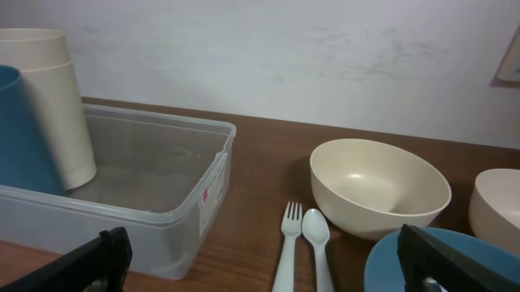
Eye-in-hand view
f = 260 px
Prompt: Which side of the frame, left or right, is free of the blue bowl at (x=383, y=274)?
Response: left

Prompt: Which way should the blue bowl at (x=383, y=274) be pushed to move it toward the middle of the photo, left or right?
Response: left

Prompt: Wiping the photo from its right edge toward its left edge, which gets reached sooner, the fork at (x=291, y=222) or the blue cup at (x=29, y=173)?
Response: the fork

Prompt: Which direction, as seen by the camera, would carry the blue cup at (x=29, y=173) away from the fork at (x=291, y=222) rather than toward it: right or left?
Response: left

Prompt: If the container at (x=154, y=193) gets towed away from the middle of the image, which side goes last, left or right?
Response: right

